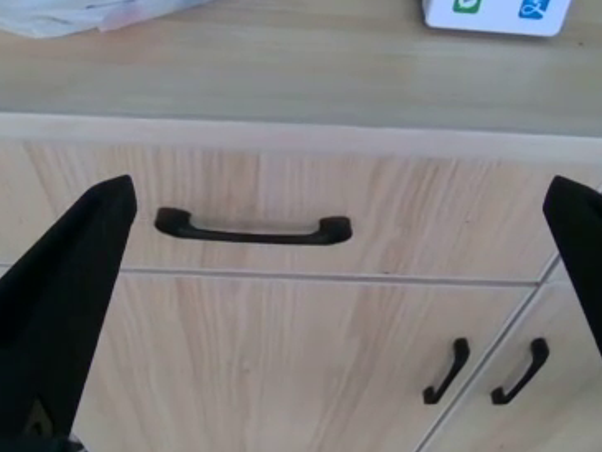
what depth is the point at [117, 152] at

12.9 inches.

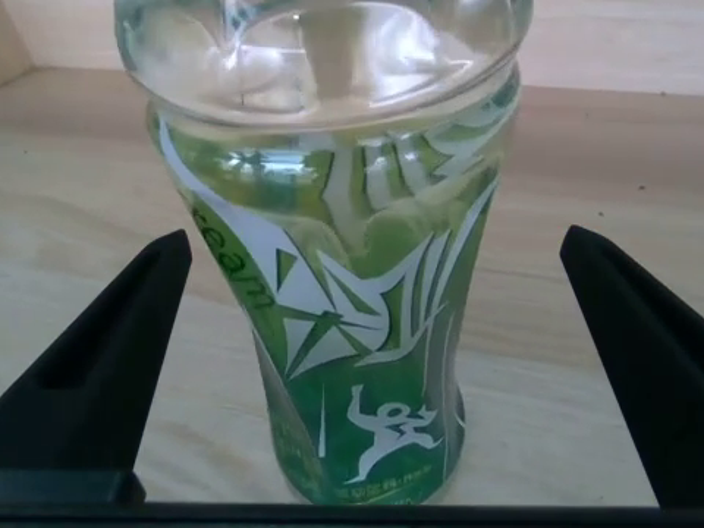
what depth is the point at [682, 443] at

3.1 inches.

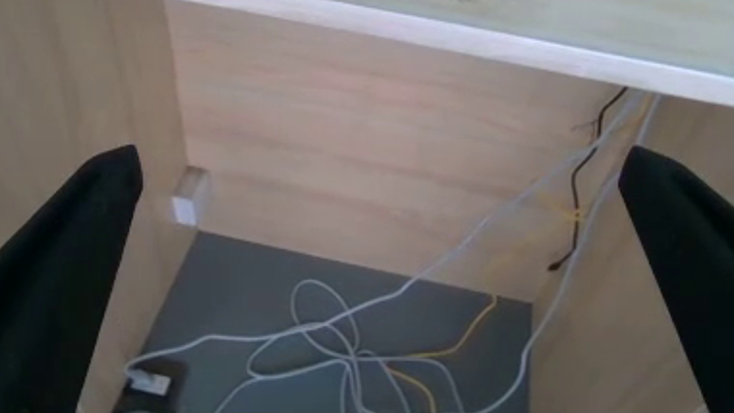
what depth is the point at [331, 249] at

52.0 inches.

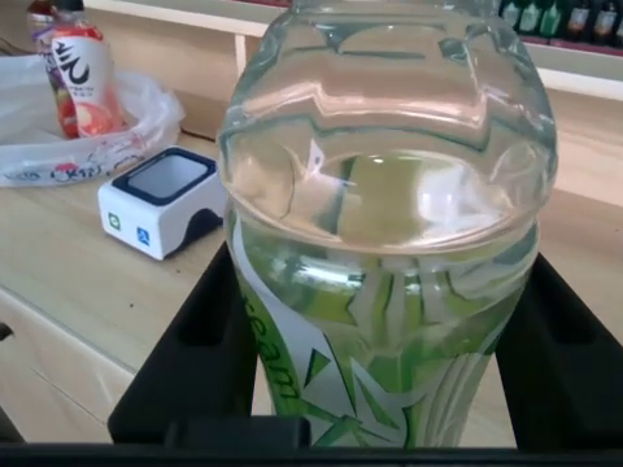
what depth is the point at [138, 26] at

34.8 inches.

